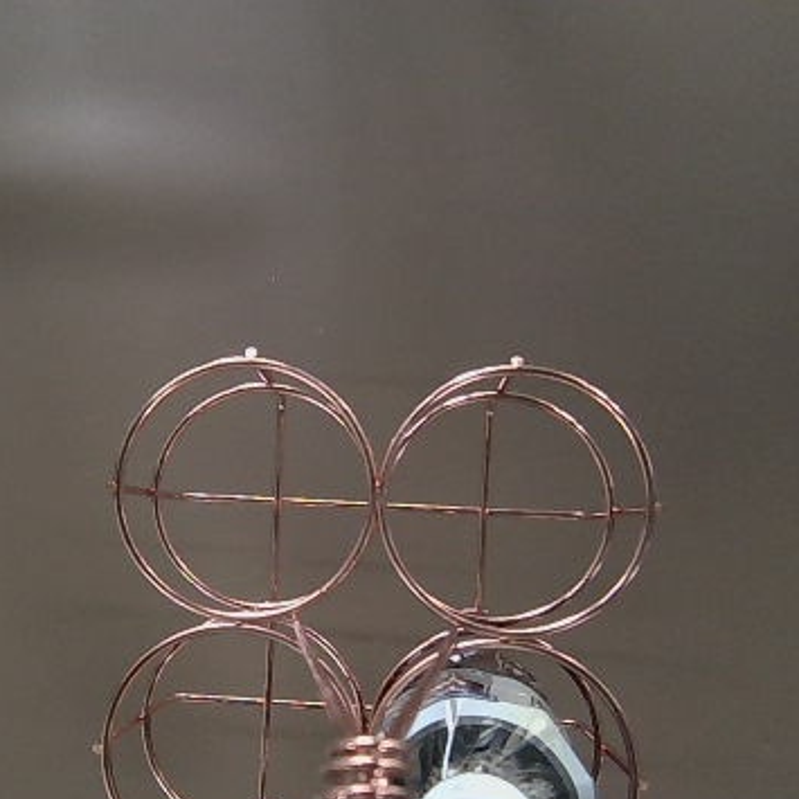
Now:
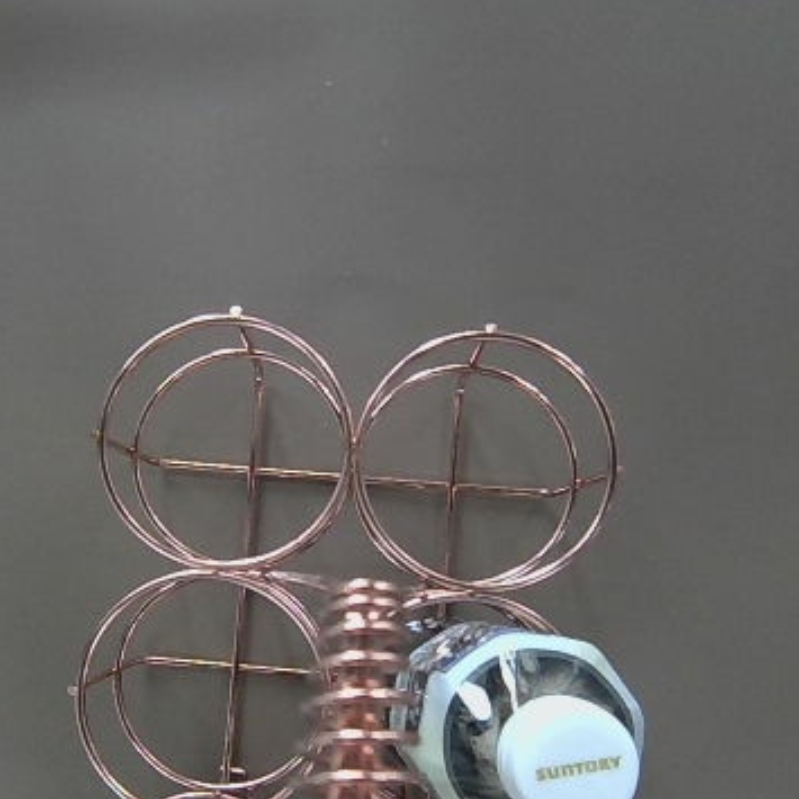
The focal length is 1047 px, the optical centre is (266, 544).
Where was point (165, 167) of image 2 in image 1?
[126, 348]
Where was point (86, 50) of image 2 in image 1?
[64, 243]
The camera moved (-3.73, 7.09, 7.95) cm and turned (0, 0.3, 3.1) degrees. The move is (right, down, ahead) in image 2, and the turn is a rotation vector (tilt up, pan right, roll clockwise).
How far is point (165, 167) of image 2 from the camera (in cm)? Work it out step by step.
In image 1: (126, 348)
Lens distortion: small
With the camera's turn undone = (126, 348) rotated by (0, -0.3, -3.1) degrees = (110, 356)
Shift in y = 356 - 167 = 189 px
Pixels from centre = 356 - 544 = -188 px
Depth = (focal length × move down - pixels from centre × move ahead) / shift = (1047 × 7.09 - (-188) × 7.95) / 189 = (7423.23 - (-1494.6)) / 189 = 8917.83 / 189 = 47.2 cm
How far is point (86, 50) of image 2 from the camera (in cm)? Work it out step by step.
In image 1: (64, 243)
Lens distortion: small
With the camera's turn undone = (64, 243) rotated by (0, -0.3, -3.1) degrees = (42, 254)
Shift in y = 254 - 50 = 204 px
Pixels from centre = 254 - 544 = -290 px
Depth = (focal length × move down - pixels from centre × move ahead) / shift = (1047 × 7.09 - (-290) × 7.95) / 204 = (7423.23 - (-2305.5)) / 204 = 9728.73 / 204 = 47.7 cm
